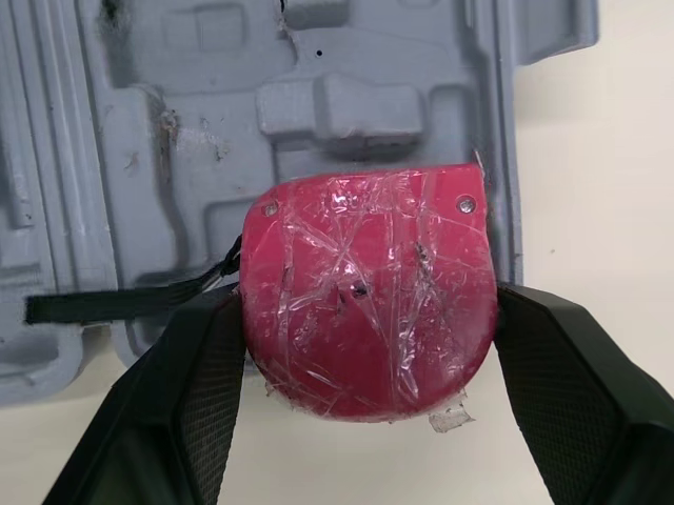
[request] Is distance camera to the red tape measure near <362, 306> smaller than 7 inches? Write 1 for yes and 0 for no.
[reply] 1
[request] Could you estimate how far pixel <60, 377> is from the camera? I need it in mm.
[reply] about 113 millimetres
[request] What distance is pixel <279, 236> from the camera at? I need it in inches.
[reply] about 3.6 inches
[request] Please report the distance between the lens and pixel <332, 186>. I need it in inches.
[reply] about 3.7 inches
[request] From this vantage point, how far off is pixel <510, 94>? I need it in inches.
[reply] about 4.6 inches
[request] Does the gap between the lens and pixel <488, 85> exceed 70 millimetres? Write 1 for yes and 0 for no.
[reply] 1
